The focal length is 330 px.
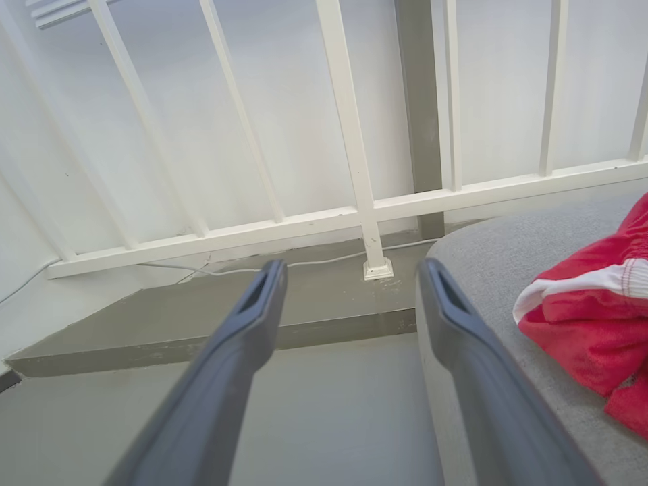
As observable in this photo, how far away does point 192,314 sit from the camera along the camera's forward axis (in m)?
0.862

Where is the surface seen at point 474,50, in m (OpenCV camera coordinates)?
(0.356, -0.455, 0.751)

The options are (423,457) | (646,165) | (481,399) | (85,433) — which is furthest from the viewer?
(85,433)

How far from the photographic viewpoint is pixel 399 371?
0.653 metres

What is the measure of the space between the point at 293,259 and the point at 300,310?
232mm

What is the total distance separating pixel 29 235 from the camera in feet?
2.729

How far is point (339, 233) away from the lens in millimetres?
1005

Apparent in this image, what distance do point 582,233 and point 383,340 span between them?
47.4 cm

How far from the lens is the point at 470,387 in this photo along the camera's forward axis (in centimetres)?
7.0

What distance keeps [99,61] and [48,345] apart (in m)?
0.747

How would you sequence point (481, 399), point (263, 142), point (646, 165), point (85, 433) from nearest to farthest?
1. point (481, 399)
2. point (646, 165)
3. point (85, 433)
4. point (263, 142)

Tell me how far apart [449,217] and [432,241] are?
10.7 centimetres

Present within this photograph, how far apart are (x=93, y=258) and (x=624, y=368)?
1.010m

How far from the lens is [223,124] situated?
90.8 cm

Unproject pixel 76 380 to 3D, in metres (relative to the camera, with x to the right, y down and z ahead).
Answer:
(-0.636, 0.354, 0.860)

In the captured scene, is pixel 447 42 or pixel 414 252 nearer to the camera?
pixel 447 42

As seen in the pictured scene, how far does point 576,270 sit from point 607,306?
33 millimetres

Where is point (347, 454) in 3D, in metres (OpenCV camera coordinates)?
(0.040, 0.353, 0.546)

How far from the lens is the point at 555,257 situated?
12.81 inches

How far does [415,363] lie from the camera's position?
657mm

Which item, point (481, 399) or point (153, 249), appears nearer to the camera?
point (481, 399)

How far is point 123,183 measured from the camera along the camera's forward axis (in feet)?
3.171

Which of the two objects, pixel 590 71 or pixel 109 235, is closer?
pixel 590 71
